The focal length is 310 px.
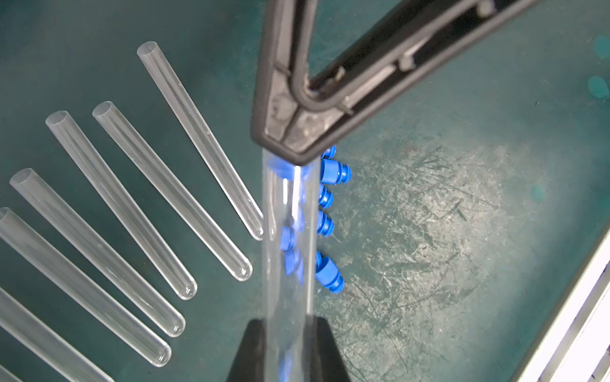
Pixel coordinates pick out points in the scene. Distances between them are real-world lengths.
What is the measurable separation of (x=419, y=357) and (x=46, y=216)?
0.28 metres

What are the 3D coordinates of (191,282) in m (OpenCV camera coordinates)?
(-0.079, 0.058, 0.216)

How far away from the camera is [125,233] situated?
0.695 feet

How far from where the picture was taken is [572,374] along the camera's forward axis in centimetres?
24.0

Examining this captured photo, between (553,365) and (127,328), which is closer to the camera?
(127,328)

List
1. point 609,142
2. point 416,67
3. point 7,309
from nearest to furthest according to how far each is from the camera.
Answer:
1. point 416,67
2. point 7,309
3. point 609,142

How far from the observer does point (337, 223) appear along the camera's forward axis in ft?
0.73

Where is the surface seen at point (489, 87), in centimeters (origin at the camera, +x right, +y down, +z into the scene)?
(13.4, -7.1, 23.0)

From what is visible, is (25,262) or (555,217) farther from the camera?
(555,217)

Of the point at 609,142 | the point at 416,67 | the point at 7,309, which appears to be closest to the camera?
the point at 416,67

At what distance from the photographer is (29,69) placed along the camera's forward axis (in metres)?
0.20

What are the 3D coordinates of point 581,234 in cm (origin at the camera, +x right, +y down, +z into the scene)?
(19.9, 2.8, 23.9)

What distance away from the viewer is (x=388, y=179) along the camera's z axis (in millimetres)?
226

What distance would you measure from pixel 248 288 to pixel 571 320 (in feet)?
0.76

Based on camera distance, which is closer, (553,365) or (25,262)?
(25,262)

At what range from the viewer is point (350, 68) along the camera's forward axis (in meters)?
0.07

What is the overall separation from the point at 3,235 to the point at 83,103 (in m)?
0.10

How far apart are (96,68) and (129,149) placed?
2.33 inches

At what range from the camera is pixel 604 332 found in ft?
0.79

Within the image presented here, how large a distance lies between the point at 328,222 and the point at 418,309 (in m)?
0.09

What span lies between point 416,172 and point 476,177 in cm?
4.4

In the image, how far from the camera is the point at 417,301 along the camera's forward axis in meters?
0.23

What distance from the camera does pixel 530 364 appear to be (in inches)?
9.35
